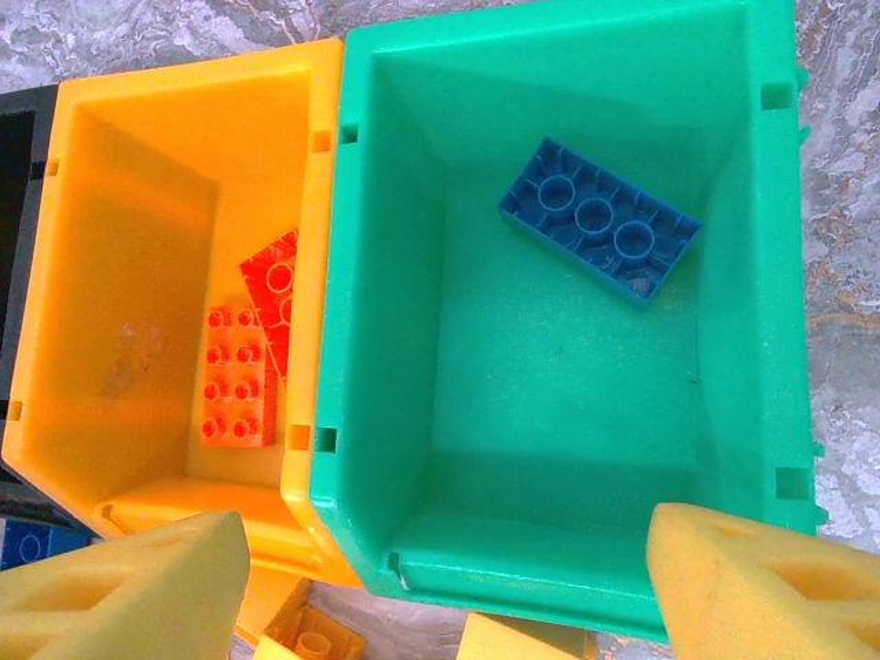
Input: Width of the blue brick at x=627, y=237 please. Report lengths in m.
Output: 0.031 m
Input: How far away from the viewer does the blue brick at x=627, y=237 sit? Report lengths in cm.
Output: 18.6 cm
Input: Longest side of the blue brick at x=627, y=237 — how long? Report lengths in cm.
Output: 6.3 cm
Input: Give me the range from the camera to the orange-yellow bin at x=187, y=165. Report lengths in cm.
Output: 24.3 cm
